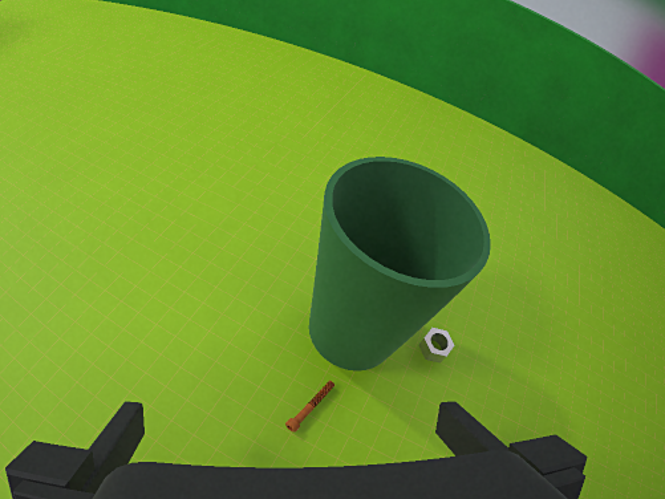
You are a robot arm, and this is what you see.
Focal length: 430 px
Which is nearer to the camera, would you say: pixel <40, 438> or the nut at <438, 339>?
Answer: pixel <40, 438>
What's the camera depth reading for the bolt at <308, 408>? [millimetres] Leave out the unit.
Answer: 189
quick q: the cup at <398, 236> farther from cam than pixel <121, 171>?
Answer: no
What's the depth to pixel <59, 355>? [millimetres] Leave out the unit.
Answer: 176
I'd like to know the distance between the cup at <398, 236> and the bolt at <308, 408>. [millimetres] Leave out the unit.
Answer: 92
